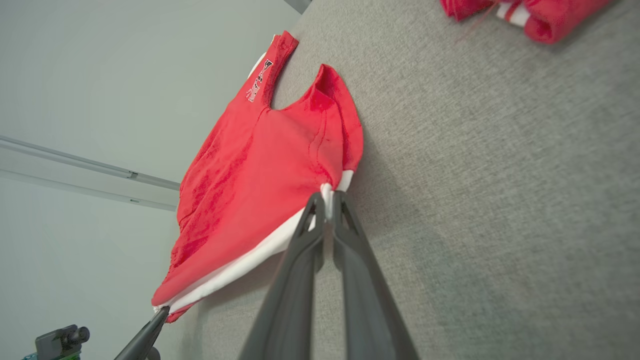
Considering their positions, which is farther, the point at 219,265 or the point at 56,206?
the point at 56,206

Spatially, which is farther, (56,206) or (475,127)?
(56,206)

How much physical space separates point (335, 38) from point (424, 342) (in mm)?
223

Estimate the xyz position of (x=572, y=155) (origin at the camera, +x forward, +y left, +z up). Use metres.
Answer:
(0.083, -0.089, 0.008)

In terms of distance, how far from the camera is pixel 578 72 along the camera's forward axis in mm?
85

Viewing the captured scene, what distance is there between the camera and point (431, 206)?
117 mm

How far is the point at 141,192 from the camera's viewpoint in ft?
3.491

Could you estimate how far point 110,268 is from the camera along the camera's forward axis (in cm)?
86.1

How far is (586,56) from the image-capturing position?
8.4cm

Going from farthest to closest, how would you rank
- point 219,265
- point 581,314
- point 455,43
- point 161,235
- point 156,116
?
point 161,235 > point 156,116 > point 219,265 > point 455,43 > point 581,314

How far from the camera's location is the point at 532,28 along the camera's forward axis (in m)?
0.092

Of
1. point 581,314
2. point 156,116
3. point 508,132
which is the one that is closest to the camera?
point 581,314

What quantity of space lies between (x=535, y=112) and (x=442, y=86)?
0.043m

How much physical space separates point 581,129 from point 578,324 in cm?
6.6

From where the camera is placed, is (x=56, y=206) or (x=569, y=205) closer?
(x=569, y=205)

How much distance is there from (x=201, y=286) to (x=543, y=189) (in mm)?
256

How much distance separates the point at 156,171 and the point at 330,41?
1.122m

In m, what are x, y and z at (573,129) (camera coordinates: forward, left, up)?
(0.084, -0.090, 0.017)

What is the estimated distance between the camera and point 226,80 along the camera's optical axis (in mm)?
750

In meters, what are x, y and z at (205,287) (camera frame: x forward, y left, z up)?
(0.221, 0.102, -0.099)

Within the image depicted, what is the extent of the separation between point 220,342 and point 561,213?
1.043 ft

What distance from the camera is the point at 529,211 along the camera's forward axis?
9.0 centimetres

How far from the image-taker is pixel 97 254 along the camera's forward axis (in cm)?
86.1
